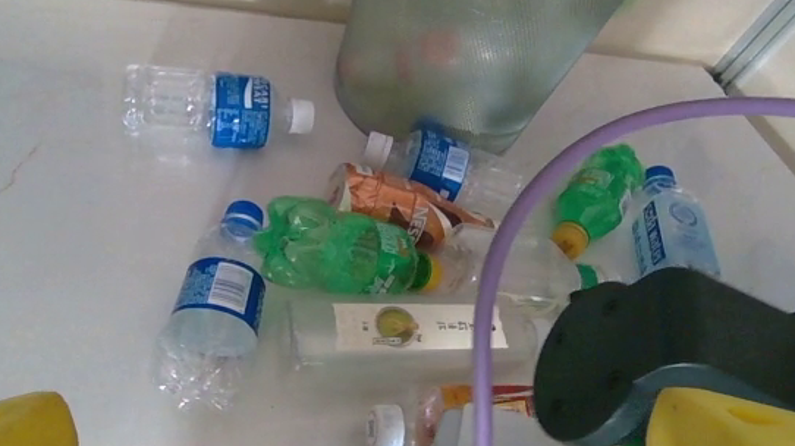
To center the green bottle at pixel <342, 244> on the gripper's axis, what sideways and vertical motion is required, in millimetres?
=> left by 9, down by 116
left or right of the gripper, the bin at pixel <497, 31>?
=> right
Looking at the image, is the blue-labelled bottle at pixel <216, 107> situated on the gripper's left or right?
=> left
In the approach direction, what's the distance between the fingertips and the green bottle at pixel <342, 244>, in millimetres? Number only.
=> 263
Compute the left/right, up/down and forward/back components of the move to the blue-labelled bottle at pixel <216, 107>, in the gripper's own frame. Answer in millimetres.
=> left by 115, down by 61, forward by 392
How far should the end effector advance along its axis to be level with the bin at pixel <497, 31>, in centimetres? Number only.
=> 39.4
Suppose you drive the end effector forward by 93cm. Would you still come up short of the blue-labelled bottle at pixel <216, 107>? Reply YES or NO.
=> NO
